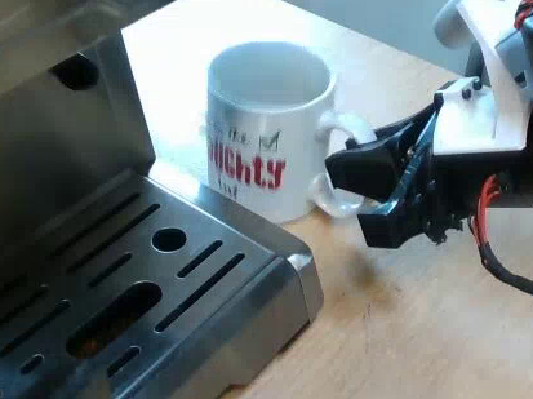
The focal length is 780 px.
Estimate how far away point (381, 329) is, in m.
0.462
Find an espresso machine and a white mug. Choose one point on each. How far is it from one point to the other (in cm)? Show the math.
Espresso machine: at (7, 60), depth ≈ 22.9 cm
White mug: at (265, 131), depth ≈ 45.9 cm
Offset in the image plane ≈ 6.1 cm
Depth offset = 45.9 - 22.9 = 23.0 cm
Straight-line distance = √(offset in the image plane² + depth offset²) = √(6.1² + 23.0²) = 23.8 cm
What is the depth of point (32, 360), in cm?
36.9
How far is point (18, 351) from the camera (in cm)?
37.0
